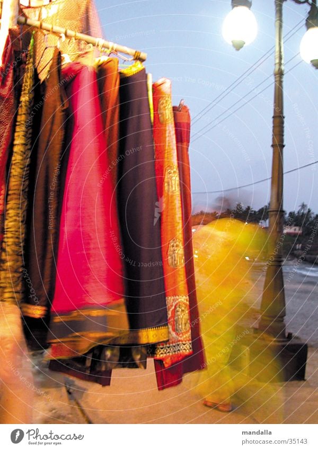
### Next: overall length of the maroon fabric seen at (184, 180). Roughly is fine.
1.0 meters

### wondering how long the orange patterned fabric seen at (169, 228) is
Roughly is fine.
1.0 meters

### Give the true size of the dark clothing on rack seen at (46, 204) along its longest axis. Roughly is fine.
0.9 meters

